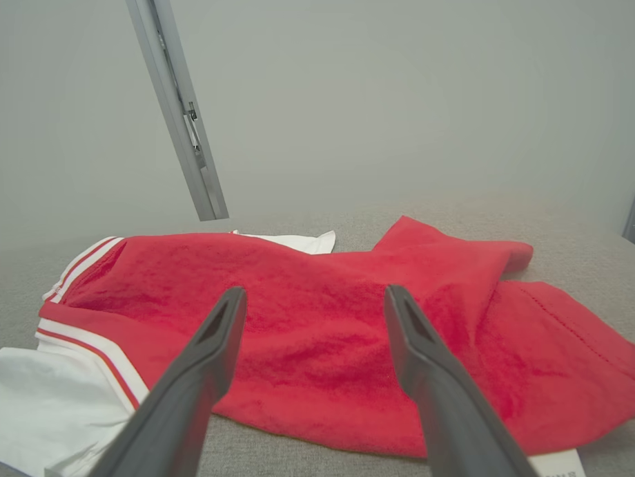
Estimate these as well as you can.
need distance the garment at 489,350 to the point at 154,183
A. 337.5 cm
B. 161.7 cm
C. 77.4 cm
D. 704.6 cm
Answer: C
Would you say the point at 509,330 or the point at 102,72 is farther from the camera?
A. the point at 102,72
B. the point at 509,330
Answer: A
how far the point at 248,171 from the point at 575,166
A. 305.0 cm
B. 69.5 cm
C. 145.6 cm
D. 33.2 cm
Answer: B
Looking at this photo, what's the depth of the point at 575,166?
A. 142.0 cm
B. 37.0 cm
C. 72.5 cm
Answer: C
